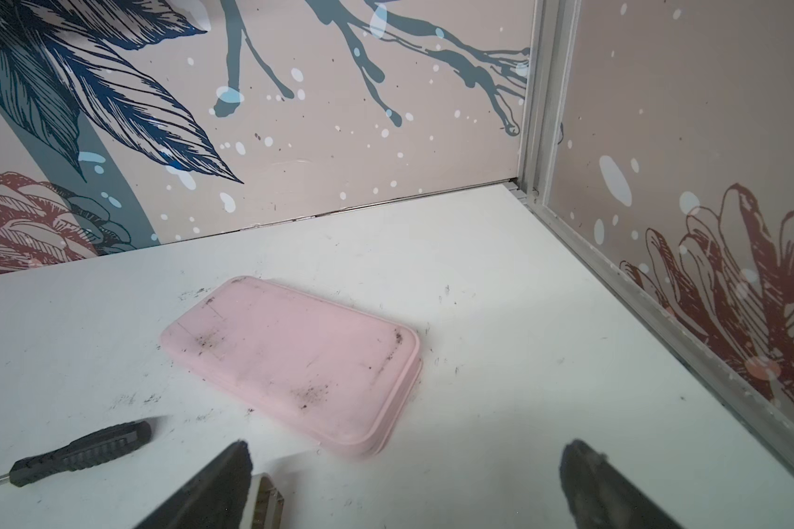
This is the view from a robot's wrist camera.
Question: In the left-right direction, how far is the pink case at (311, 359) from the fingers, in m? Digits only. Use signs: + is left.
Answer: +0.064

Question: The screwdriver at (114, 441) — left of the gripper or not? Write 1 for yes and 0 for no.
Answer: 1

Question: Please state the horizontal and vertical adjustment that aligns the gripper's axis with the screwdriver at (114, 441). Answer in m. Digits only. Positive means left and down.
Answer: +0.188, +0.094

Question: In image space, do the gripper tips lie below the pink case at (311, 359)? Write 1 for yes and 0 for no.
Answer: 1

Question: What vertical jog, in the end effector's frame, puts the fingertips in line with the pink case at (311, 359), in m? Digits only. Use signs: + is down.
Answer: +0.058

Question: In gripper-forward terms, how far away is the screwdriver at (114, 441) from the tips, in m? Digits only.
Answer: 0.077

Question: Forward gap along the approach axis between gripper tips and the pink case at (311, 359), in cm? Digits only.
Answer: 10.8

